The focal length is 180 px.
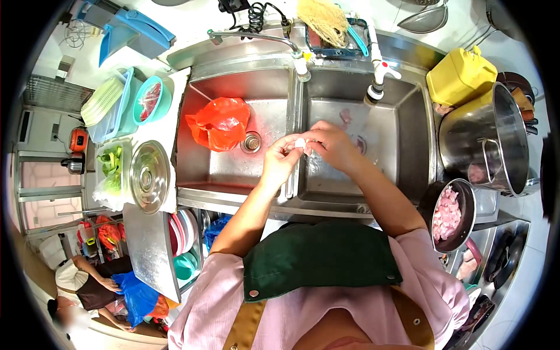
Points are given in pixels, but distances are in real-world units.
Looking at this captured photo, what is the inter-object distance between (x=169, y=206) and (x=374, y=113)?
984 mm

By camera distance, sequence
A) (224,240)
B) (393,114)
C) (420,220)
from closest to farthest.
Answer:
(420,220) → (224,240) → (393,114)

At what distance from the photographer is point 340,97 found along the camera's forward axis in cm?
75.8

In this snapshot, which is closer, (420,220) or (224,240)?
(420,220)

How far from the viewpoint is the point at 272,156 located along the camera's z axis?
13.97 inches

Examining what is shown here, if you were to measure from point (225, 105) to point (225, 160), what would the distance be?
0.913ft

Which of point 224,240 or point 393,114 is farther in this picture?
point 393,114

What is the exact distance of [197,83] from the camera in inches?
25.52

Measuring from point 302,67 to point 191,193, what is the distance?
56.8 cm

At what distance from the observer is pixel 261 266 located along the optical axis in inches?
10.00

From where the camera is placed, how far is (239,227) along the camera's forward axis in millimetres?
364

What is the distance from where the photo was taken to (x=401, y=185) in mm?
652

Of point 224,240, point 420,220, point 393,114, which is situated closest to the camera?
point 420,220

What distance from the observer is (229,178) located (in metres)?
0.888

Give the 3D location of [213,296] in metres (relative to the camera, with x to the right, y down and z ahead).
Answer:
(-0.093, 0.161, 0.192)

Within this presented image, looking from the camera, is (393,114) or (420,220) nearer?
(420,220)

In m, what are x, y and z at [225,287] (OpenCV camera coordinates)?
(-0.080, 0.155, 0.211)

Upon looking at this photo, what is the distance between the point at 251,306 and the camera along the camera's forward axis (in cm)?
19.1

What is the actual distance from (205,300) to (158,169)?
2.030 ft

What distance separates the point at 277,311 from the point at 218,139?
0.553 metres

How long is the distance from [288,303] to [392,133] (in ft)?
2.666

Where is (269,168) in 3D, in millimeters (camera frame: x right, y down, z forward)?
(-25, -19, 357)

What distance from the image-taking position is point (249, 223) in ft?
1.196
